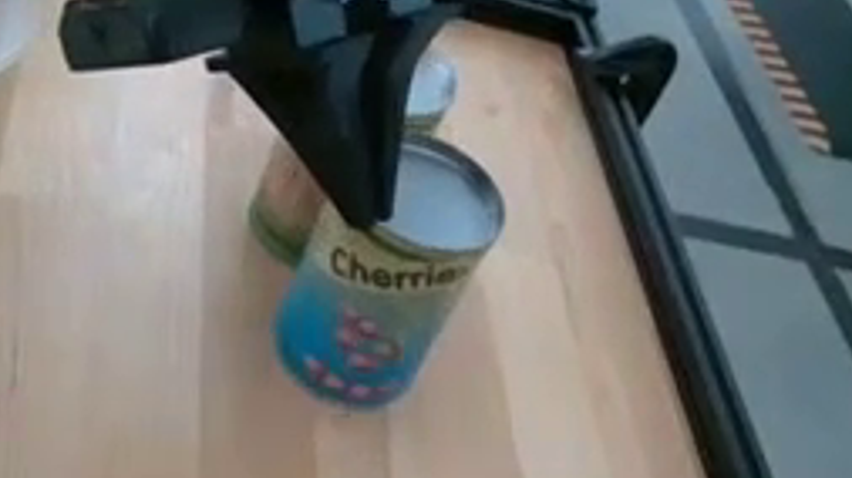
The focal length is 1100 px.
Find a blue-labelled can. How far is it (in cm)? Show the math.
Location: (392, 291)
Edge pixels: (311, 392), (455, 148)
Size in the image = sqrt((455 - 311)**2 + (392 - 148)**2) = 283 px
Physical size ~ 11.7 cm
Depth = focal length * physical size / size in the image = 1100 * 11.7 / 283 = 45.5 cm
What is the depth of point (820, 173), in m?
2.621
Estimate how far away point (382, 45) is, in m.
0.385
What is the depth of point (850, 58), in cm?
311.8
